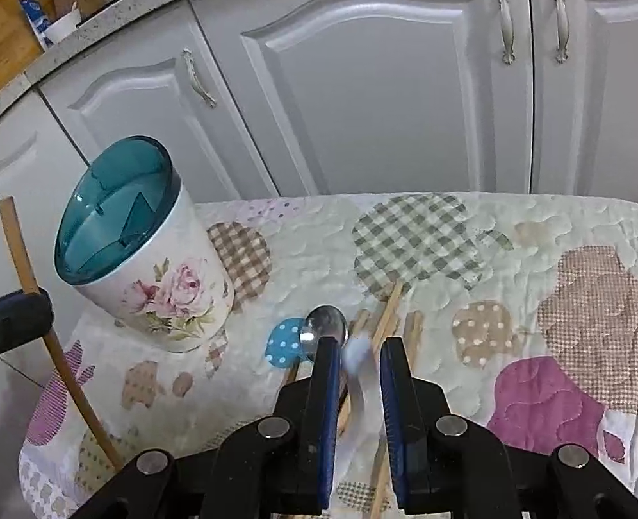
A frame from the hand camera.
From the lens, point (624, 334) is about 20 centimetres away.
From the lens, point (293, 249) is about 35 centimetres away.
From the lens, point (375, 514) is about 19 centimetres away.
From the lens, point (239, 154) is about 68 centimetres away.
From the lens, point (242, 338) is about 31 centimetres away.
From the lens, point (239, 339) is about 31 centimetres away.
